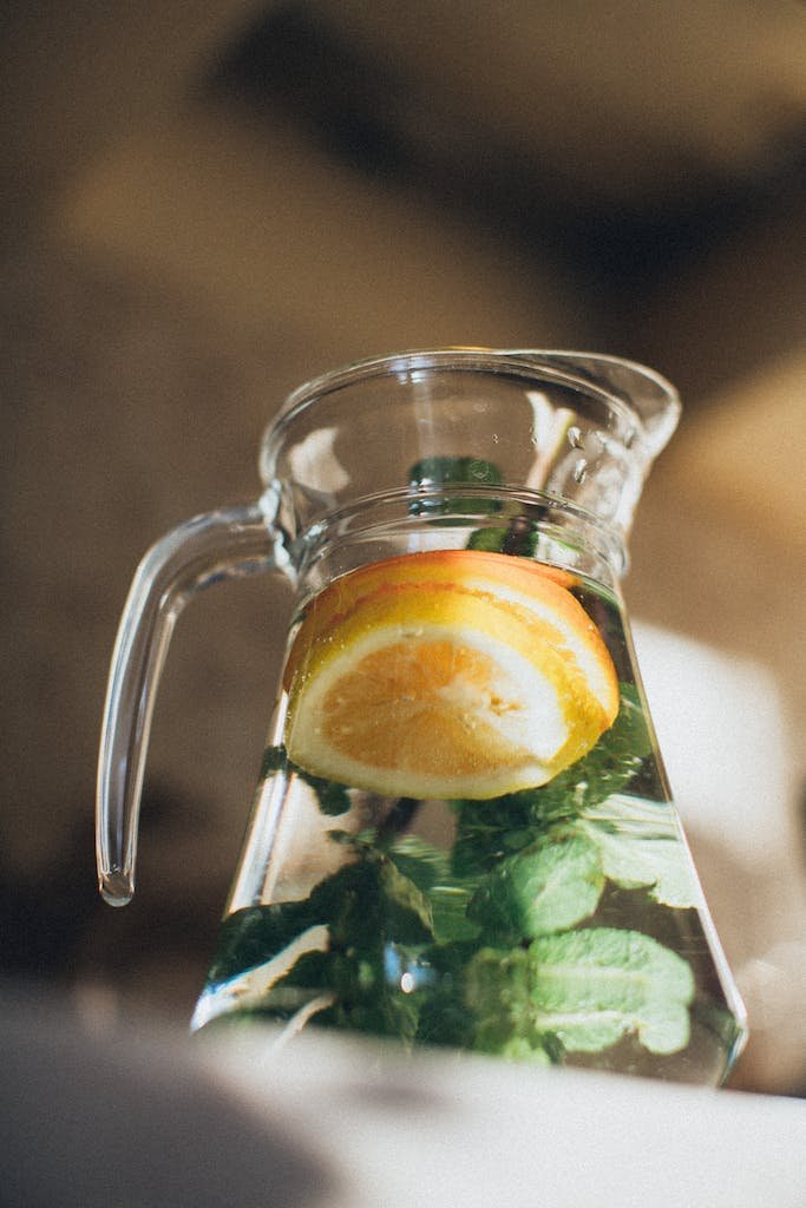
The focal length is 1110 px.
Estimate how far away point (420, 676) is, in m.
0.269
